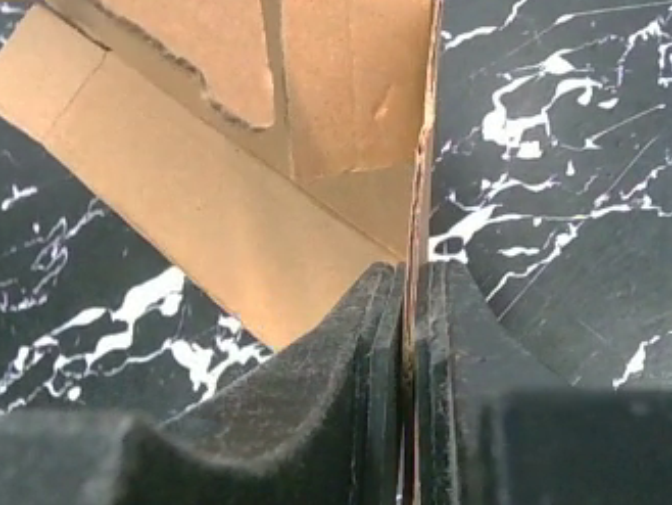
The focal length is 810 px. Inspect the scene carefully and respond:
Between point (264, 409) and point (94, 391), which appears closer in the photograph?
point (264, 409)

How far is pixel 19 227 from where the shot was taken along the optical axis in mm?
329

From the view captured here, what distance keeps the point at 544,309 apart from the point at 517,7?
115 millimetres

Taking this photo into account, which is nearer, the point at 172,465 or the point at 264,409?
the point at 172,465

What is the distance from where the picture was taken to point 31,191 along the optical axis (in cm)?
33.5

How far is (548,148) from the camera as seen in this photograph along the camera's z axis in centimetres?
25.6

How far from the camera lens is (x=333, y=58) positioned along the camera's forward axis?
163 millimetres

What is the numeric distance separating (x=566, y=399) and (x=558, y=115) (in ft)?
0.76

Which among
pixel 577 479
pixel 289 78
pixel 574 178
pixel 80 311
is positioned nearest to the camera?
pixel 577 479

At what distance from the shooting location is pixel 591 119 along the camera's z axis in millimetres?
254

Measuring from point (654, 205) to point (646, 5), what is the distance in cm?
7.7

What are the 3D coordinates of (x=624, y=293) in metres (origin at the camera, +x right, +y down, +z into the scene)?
(0.085, 0.012, 0.230)

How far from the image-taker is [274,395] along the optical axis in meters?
0.09

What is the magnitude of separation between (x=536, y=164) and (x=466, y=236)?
33 millimetres

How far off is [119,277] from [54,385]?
42 millimetres

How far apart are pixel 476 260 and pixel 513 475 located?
214 millimetres

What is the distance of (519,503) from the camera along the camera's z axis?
0.04 metres

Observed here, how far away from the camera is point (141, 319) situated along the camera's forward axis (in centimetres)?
29.1

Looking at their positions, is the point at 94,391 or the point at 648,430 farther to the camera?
the point at 94,391

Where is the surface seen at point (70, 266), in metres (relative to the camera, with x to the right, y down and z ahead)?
(-0.096, 0.005, 0.313)

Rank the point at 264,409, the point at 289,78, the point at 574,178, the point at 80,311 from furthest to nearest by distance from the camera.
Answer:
the point at 80,311
the point at 574,178
the point at 289,78
the point at 264,409

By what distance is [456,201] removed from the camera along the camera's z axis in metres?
0.26

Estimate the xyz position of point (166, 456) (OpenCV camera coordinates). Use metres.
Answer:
(-0.009, 0.011, 0.046)
